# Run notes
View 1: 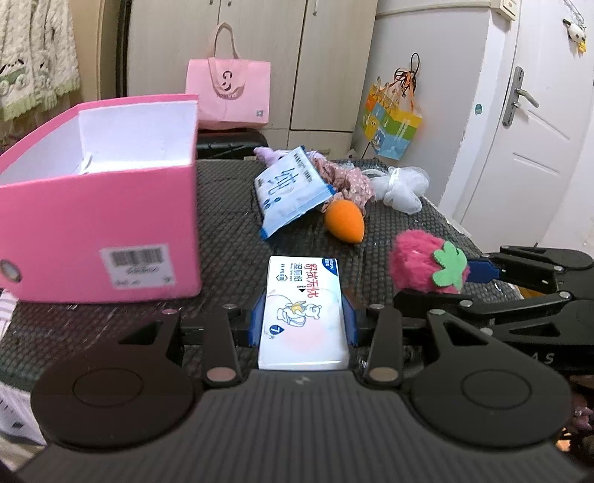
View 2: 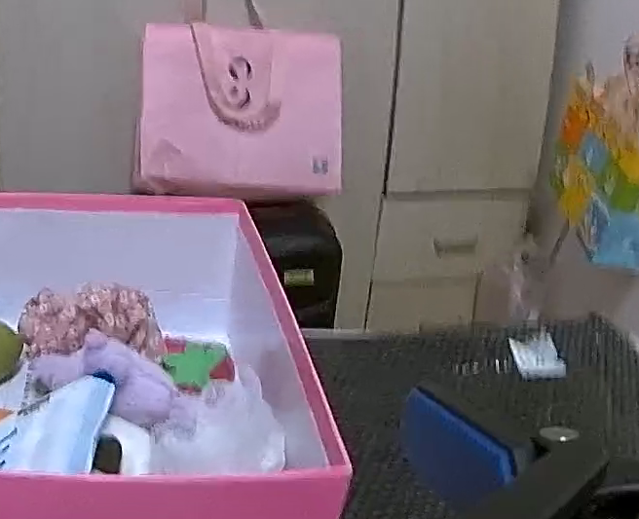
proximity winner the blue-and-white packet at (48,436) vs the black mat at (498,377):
The blue-and-white packet
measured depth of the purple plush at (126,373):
34.1 centimetres
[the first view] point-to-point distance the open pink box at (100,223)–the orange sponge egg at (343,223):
22.2 centimetres
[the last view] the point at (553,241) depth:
142.8 centimetres
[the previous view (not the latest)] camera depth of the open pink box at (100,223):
13.9 centimetres
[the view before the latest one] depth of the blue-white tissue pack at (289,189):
29.4 centimetres
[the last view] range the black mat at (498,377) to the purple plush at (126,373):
31.1 centimetres
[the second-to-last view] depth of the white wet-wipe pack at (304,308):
13.3 centimetres
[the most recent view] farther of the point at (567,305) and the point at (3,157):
The point at (567,305)
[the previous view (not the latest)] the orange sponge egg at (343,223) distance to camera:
28.3 centimetres
